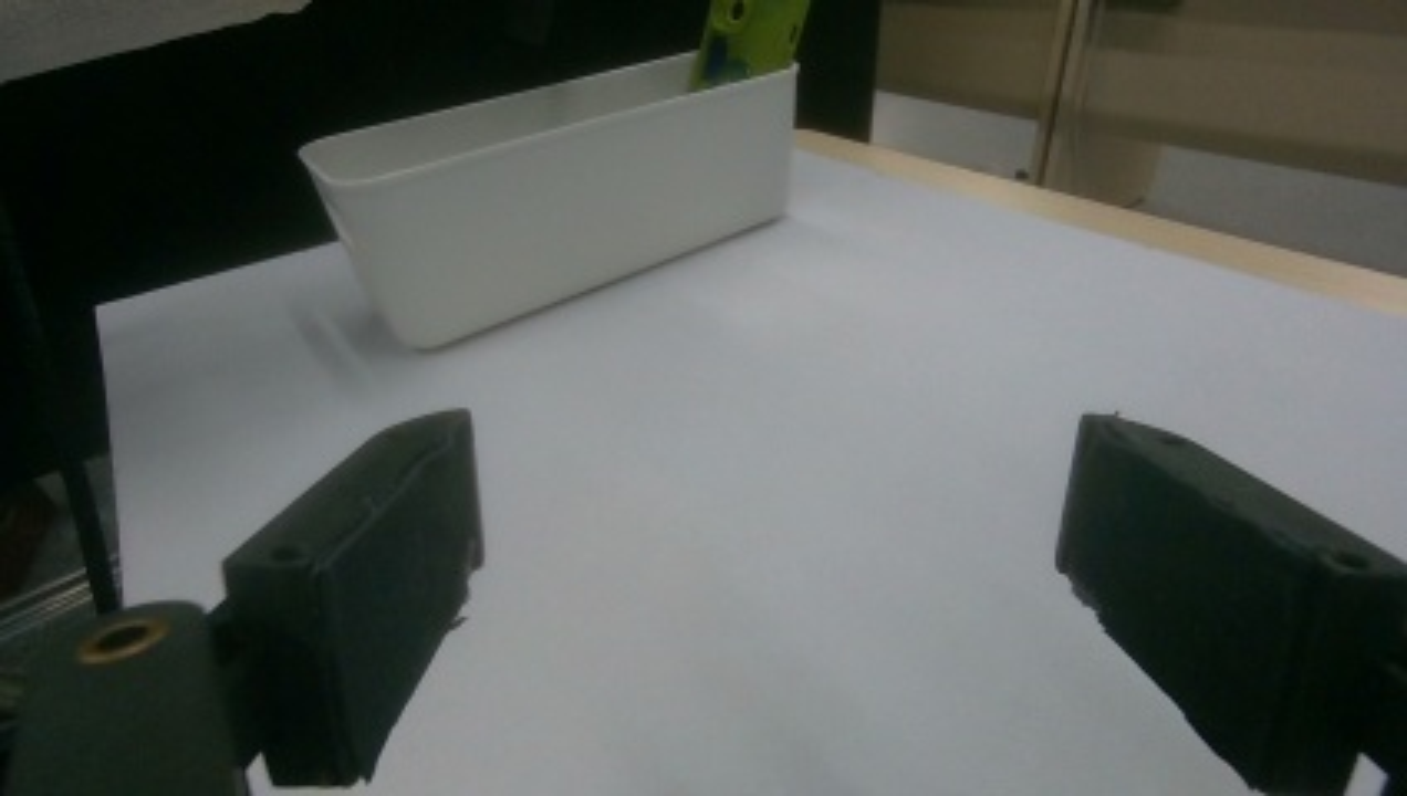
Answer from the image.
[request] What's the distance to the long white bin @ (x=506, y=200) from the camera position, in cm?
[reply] 35.4 centimeters
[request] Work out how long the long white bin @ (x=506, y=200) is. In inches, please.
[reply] 10.1 inches
